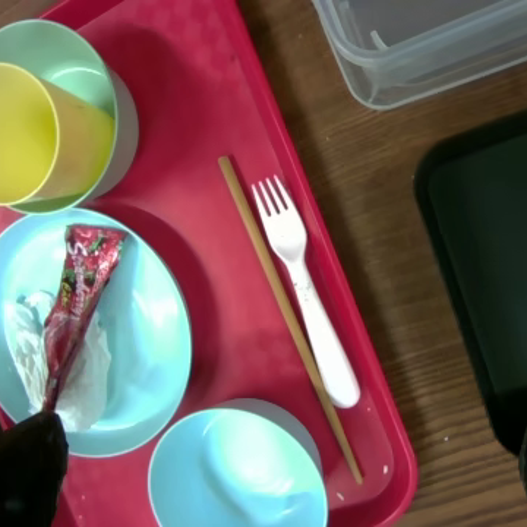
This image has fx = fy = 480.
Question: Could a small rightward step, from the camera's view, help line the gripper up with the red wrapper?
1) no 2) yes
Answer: 1)

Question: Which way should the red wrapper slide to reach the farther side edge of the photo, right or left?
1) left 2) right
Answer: 2)

